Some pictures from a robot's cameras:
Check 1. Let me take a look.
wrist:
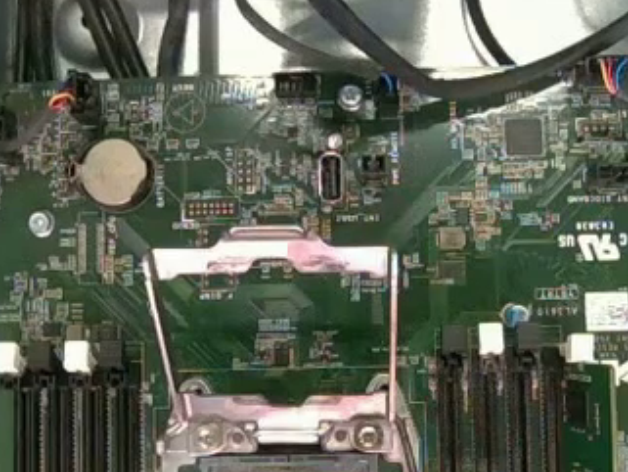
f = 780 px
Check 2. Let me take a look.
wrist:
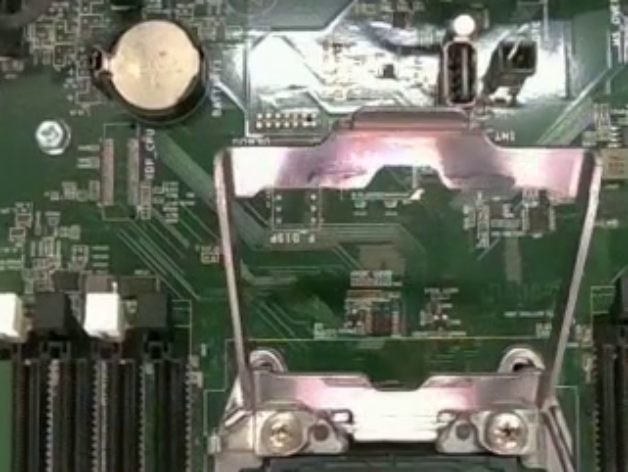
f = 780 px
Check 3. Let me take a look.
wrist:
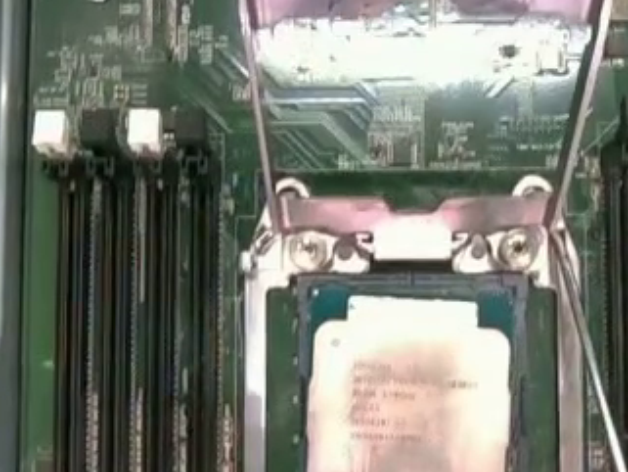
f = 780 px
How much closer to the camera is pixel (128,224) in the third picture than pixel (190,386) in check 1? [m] 0.049 metres
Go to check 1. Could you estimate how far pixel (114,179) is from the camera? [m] 0.233 metres
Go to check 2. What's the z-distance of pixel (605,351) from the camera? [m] 0.161 metres
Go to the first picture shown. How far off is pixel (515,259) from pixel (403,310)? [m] 0.036 metres
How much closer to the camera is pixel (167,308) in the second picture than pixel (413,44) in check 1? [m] 0.098 metres
